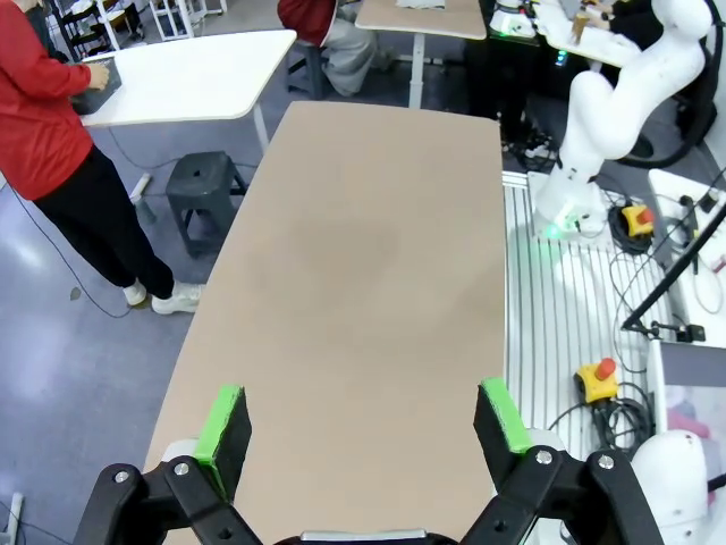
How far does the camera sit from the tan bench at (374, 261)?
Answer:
The tan bench at (374, 261) sits about 82.7cm away.
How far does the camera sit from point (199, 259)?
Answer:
Point (199, 259) sits about 192.8cm away.
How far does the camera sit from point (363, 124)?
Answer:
Point (363, 124) sits about 105.6cm away.
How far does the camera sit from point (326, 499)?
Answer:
Point (326, 499) sits about 59.6cm away.
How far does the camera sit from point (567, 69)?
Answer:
Point (567, 69) sits about 236.1cm away.
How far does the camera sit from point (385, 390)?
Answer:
Point (385, 390) sits about 69.1cm away.
